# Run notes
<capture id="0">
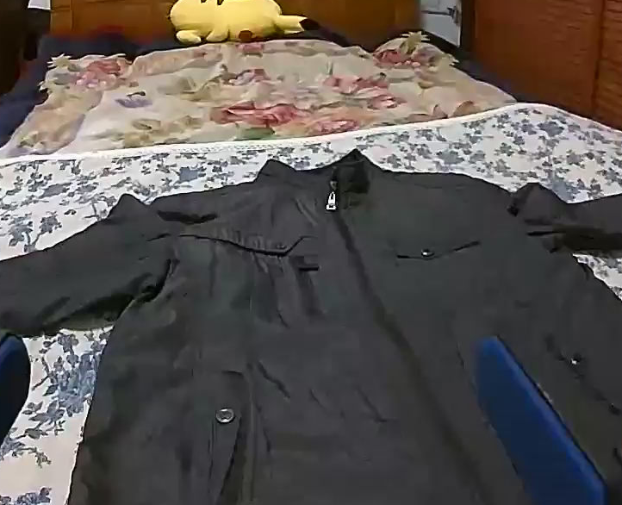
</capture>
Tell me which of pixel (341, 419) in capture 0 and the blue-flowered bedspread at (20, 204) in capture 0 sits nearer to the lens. pixel (341, 419) in capture 0
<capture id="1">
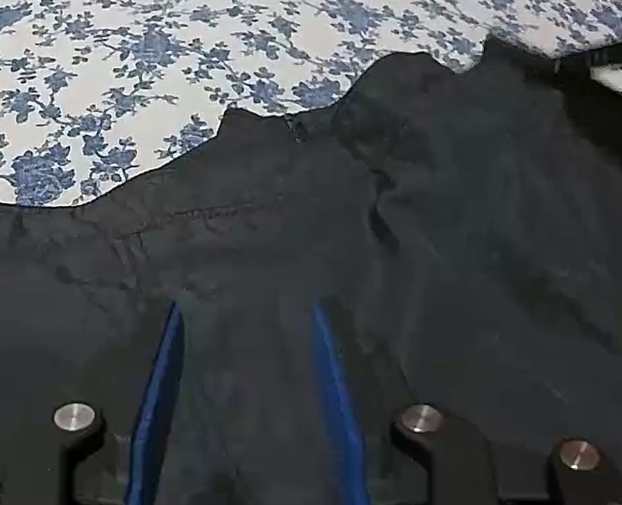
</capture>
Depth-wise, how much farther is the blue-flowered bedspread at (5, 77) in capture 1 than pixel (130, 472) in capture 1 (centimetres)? 33.5
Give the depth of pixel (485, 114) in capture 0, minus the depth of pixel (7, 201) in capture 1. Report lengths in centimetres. 75.1
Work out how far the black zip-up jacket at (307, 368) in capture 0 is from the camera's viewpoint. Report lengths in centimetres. 42.4
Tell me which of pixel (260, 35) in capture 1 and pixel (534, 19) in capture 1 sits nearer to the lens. pixel (260, 35) in capture 1
